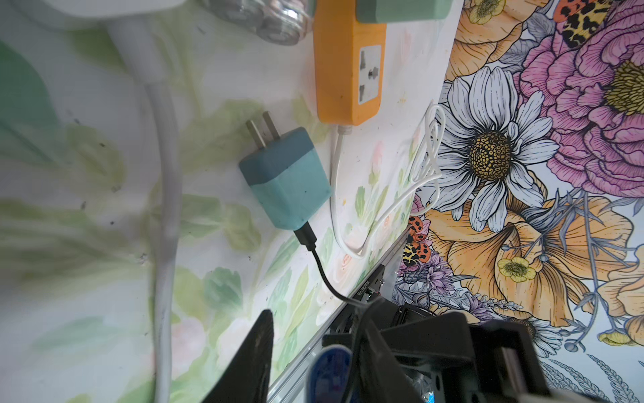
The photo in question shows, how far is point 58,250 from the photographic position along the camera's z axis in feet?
0.263

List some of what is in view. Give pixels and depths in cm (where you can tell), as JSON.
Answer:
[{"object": "teal cube adapter", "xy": [286, 178], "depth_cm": 13.3}, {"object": "thin black cable", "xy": [320, 269]}]

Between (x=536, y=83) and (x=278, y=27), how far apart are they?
59.3 centimetres

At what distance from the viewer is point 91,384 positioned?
0.099 metres

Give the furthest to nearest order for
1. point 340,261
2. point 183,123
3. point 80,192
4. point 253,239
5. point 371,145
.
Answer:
point 340,261 > point 371,145 > point 253,239 > point 183,123 > point 80,192

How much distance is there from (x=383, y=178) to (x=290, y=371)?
26.2 centimetres

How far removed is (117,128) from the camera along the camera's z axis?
0.084 metres

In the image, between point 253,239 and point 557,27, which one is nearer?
point 253,239

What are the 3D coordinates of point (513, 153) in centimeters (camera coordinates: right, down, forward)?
(43.3, -8.5, 49.1)

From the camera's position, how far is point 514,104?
0.474 m

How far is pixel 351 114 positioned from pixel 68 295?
0.542 feet

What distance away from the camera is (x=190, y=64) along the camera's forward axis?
97mm

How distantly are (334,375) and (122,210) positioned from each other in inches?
4.54

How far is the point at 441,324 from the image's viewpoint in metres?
0.120

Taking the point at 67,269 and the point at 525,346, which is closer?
the point at 67,269

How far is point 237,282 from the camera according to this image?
0.154m

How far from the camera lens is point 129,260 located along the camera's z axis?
98 millimetres

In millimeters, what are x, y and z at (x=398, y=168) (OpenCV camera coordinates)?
(144, -43, 388)
